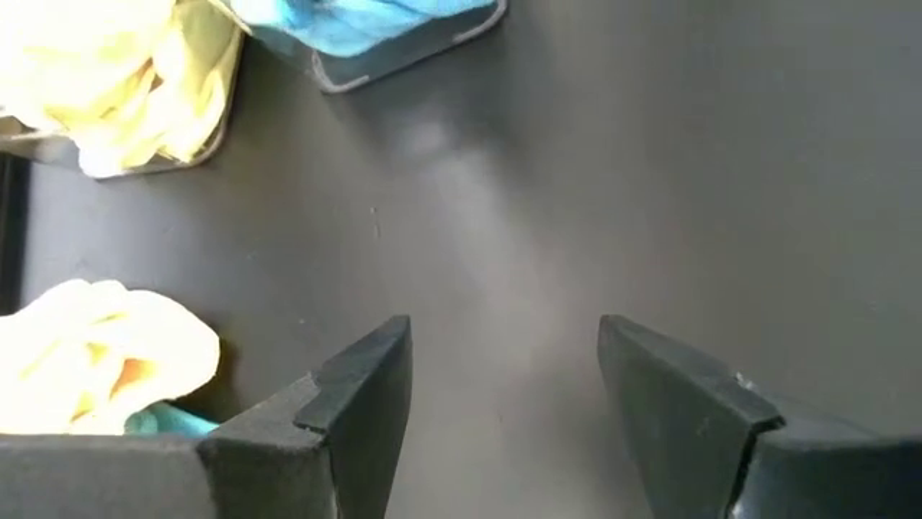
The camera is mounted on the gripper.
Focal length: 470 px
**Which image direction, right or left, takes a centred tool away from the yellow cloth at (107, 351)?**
Right.

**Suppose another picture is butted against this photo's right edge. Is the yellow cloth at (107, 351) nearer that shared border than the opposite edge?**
No.

